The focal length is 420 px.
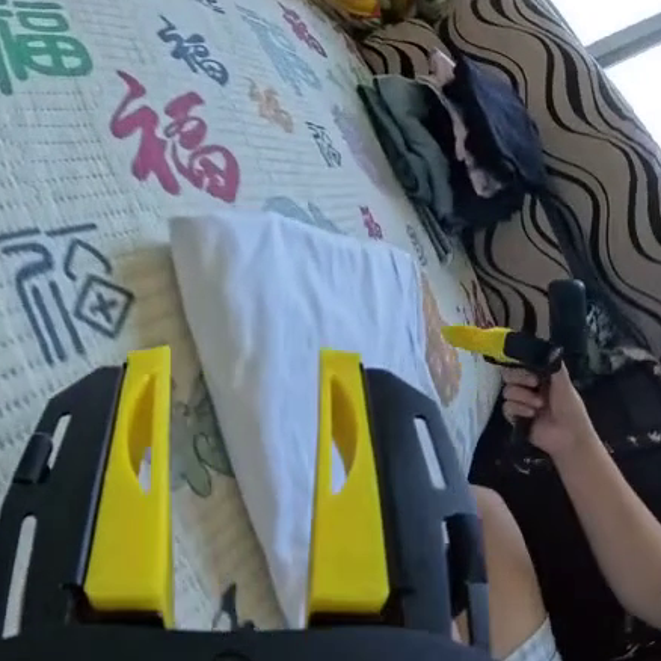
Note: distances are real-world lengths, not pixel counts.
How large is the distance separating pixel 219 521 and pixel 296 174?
1.188ft

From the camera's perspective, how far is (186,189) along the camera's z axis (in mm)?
301

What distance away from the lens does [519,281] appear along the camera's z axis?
1061 millimetres

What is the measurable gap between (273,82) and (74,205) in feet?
1.27

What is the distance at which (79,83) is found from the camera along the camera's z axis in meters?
0.24

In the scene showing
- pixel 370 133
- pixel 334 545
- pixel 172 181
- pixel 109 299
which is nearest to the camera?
pixel 334 545

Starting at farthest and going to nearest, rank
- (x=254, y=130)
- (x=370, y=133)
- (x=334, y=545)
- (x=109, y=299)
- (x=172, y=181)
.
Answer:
(x=370, y=133) > (x=254, y=130) > (x=172, y=181) > (x=109, y=299) > (x=334, y=545)

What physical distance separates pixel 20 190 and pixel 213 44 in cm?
34.4

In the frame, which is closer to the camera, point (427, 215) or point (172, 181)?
point (172, 181)

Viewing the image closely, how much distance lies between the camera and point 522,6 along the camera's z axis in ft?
3.19

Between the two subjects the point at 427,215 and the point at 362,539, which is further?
the point at 427,215

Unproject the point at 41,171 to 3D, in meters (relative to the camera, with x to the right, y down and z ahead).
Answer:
(-0.168, -0.098, 0.203)

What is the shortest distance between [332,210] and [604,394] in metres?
0.90

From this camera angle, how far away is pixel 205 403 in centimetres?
25.6

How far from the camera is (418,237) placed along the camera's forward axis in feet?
2.48

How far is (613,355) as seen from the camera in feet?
3.44

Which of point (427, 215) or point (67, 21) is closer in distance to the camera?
point (67, 21)

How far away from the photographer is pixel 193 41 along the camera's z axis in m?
0.38

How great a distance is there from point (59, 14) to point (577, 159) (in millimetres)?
1140

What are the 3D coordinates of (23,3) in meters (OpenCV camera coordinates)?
(-0.227, -0.270, 0.216)

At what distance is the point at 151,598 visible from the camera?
5.6 centimetres

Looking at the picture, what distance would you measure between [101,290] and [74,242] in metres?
0.03

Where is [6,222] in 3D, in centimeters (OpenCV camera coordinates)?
(-17.0, -6.0, 17.8)
